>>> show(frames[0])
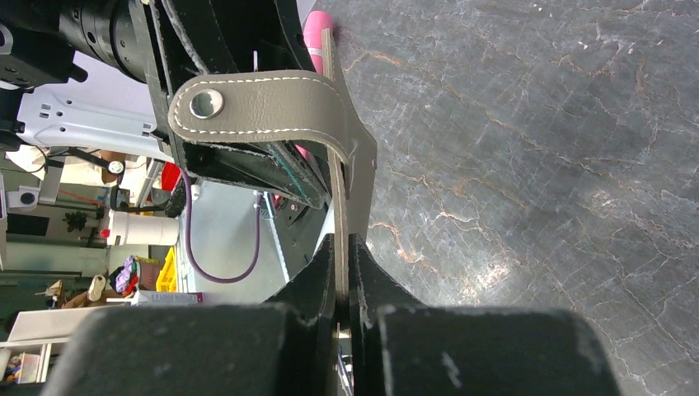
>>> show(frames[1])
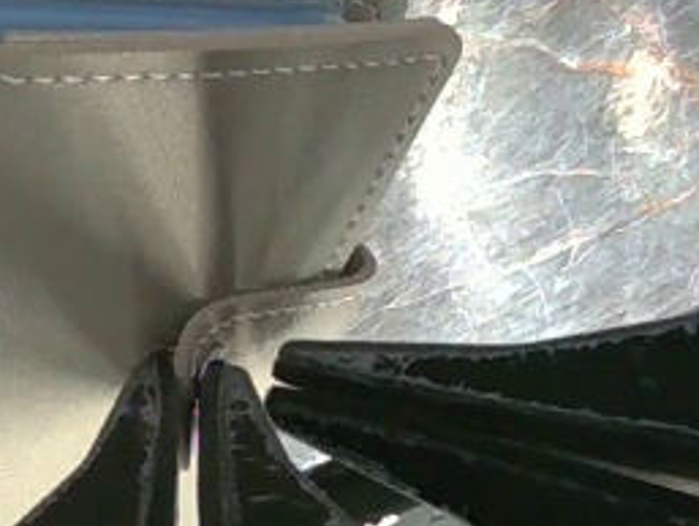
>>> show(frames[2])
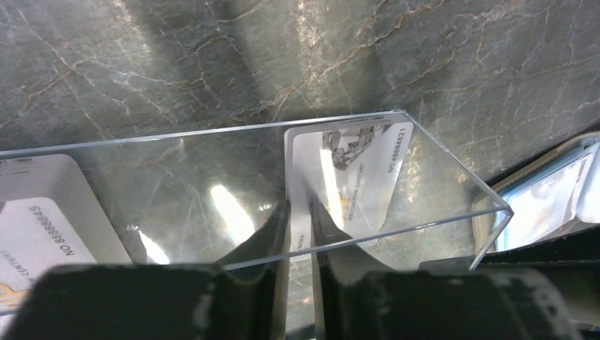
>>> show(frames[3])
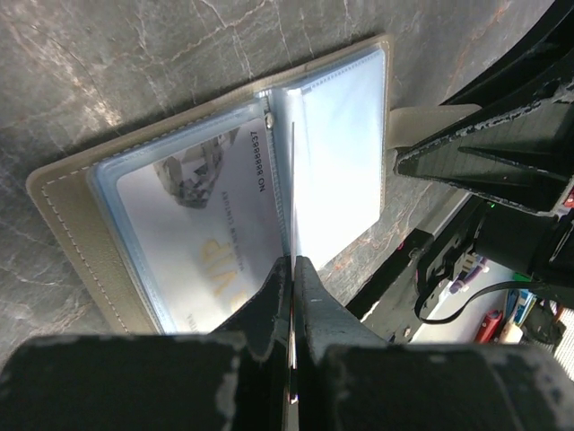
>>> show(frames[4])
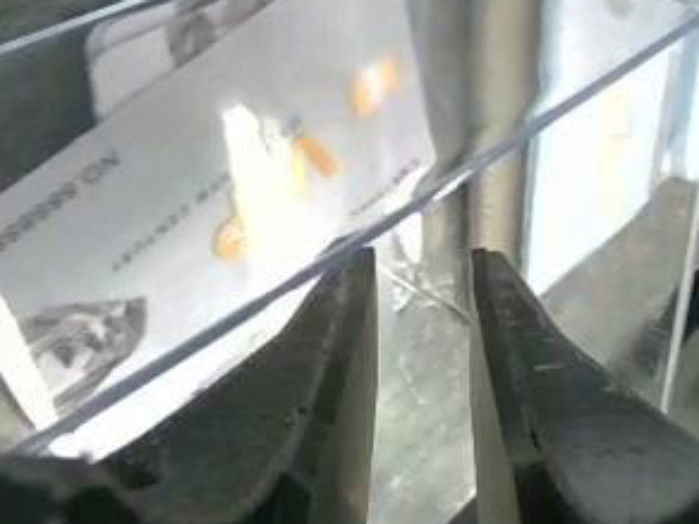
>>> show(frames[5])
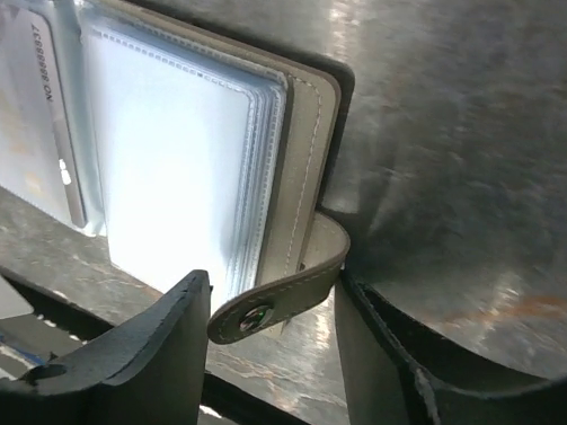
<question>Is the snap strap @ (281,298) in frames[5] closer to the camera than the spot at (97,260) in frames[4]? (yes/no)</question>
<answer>yes</answer>
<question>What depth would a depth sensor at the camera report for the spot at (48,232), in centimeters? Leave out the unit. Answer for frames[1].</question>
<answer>12.1</answer>
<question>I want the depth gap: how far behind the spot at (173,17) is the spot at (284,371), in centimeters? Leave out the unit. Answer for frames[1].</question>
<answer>2.7</answer>
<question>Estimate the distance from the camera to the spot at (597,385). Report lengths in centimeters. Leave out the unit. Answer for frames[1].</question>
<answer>11.4</answer>
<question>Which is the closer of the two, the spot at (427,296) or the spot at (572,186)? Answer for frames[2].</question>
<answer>spot at (427,296)</answer>
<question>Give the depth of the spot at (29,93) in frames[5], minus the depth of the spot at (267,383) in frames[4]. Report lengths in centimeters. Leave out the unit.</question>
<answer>6.1</answer>
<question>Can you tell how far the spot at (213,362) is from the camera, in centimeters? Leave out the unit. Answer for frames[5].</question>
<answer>22.3</answer>
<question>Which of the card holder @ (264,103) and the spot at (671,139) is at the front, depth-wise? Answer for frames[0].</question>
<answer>card holder @ (264,103)</answer>
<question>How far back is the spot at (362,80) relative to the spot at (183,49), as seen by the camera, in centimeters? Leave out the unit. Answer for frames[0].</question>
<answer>32.5</answer>
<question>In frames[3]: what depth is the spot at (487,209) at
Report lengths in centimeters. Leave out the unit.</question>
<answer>35.3</answer>
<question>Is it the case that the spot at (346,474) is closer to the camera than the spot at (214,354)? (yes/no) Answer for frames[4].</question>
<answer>yes</answer>
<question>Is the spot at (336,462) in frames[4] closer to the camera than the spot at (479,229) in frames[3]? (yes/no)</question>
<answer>yes</answer>
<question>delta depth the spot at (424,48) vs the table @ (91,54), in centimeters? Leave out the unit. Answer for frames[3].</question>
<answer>10.8</answer>
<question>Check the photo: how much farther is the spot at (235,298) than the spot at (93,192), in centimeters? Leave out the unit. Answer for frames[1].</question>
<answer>2.6</answer>
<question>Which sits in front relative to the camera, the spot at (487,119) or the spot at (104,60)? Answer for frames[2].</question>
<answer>spot at (104,60)</answer>
